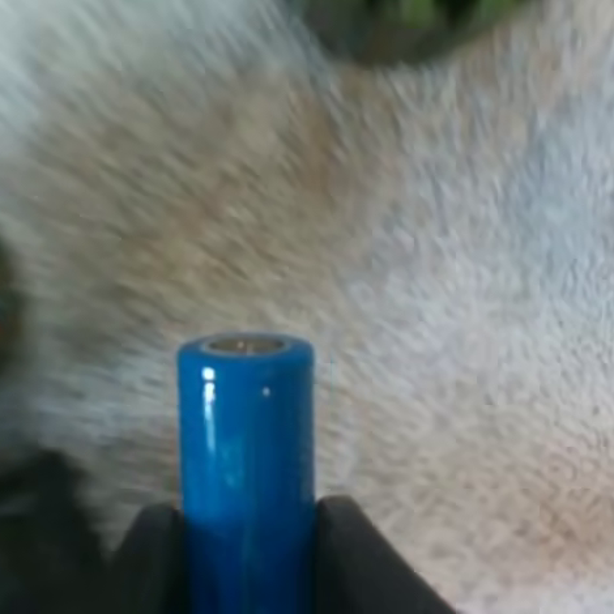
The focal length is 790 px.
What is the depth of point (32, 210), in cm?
14.4
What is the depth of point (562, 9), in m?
0.131
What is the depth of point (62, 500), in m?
0.146
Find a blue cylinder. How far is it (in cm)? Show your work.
Pixel: (244, 382)
Endpoints: (181, 474), (313, 473)
Size in the image = √((313 - 181)² + (474 - 473)²) = 132 px
Real size ≈ 1.4 cm
Depth = focal length × real size / size in the image = 790 × 1.4 / 132 = 8.4 cm
